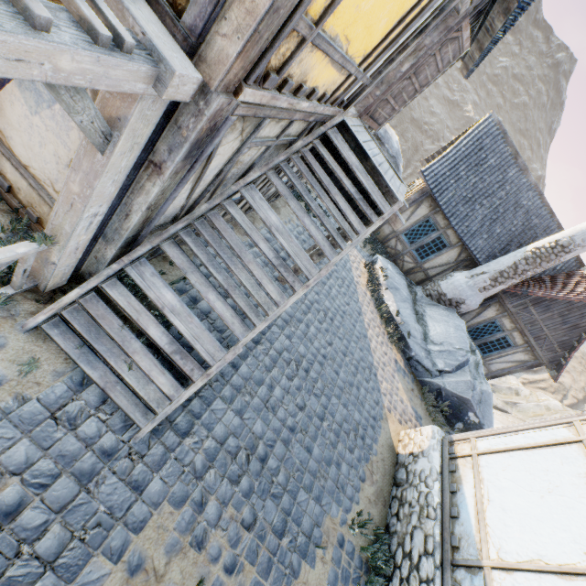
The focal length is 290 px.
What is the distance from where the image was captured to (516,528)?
4.52 metres

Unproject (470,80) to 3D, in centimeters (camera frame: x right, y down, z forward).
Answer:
(3847, -4623, 6362)

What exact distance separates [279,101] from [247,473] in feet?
15.2

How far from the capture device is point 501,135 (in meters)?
11.6

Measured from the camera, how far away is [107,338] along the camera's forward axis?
3422 mm

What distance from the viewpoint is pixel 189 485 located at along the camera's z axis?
355 centimetres

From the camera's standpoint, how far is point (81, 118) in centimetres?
174

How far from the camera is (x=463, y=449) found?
6.25 m

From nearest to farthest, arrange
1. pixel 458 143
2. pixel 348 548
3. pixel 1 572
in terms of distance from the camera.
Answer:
pixel 1 572, pixel 348 548, pixel 458 143

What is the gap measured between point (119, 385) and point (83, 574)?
1.65 meters

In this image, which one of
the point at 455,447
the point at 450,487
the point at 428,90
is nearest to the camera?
the point at 450,487

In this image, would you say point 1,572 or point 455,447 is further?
point 455,447

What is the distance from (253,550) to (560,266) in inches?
606

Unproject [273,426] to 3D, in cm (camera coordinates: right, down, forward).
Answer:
(-32, 219, 481)

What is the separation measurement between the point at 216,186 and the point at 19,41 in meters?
2.73

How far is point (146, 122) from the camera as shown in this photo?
2070mm

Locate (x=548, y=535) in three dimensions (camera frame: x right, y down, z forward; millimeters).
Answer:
(3689, 3503, 4238)

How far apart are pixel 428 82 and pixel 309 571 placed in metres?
9.08

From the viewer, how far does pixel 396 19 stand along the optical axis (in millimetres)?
3256

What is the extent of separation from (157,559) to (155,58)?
438 centimetres

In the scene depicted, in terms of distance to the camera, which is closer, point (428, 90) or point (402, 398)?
point (402, 398)

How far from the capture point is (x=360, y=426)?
21.2 ft

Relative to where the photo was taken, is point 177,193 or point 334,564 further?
point 334,564
